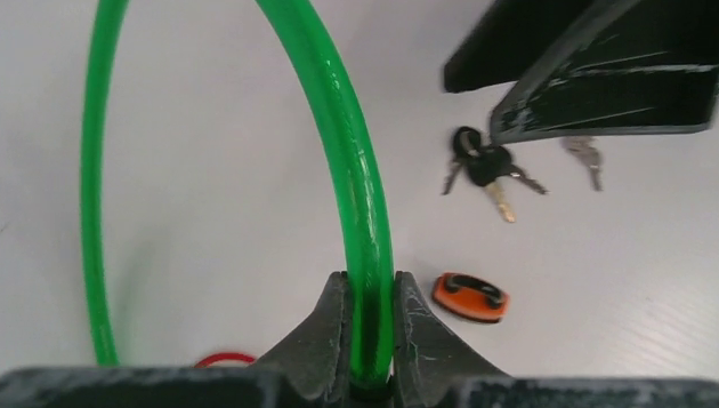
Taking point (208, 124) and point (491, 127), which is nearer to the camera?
point (491, 127)

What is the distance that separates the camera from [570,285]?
31.9cm

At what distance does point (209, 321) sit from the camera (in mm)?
332

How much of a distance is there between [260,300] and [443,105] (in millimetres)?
194

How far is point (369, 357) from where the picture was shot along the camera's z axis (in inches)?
5.02

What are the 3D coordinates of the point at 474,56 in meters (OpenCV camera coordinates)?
(0.052, -0.067, 0.223)

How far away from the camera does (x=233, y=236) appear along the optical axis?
1.152 feet

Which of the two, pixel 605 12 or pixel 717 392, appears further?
pixel 605 12

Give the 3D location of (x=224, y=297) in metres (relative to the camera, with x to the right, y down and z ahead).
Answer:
(-0.092, 0.064, 0.337)

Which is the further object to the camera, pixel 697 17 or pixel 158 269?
pixel 158 269

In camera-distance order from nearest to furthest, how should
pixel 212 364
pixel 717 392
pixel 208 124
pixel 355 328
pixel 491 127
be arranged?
pixel 717 392 → pixel 355 328 → pixel 491 127 → pixel 212 364 → pixel 208 124

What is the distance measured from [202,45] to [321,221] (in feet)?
0.597

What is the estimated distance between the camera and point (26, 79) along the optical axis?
0.410m

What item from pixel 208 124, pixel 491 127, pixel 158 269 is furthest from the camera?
pixel 208 124

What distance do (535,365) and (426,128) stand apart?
0.596 feet

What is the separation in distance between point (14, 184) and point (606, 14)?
408mm

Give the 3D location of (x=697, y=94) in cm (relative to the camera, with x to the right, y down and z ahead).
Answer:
(12.2, -4.0, 17.1)

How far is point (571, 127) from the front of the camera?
0.602 feet

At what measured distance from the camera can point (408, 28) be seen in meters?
0.397

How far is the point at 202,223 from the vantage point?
0.356m

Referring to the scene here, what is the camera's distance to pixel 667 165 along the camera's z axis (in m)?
0.341

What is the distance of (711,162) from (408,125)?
0.723 ft

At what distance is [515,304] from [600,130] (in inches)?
6.53
